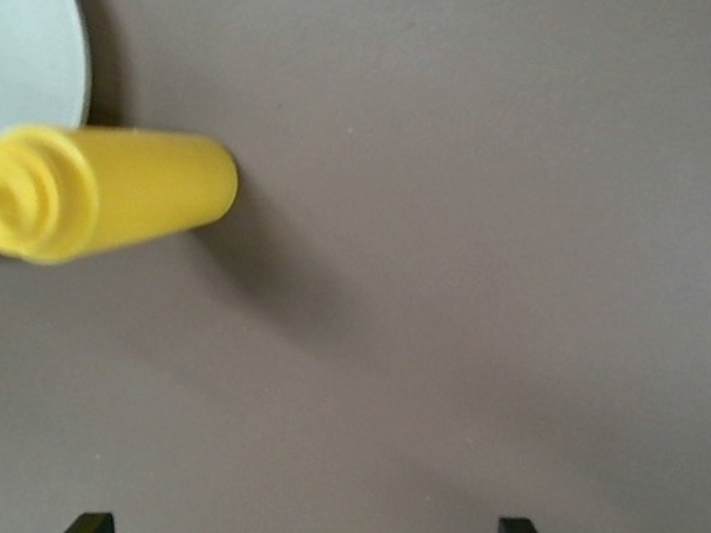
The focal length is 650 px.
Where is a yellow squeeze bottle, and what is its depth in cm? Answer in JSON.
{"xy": [51, 195], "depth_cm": 20.9}
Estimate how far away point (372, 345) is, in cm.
35.3
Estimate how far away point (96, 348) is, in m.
0.390
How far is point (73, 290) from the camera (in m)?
0.385
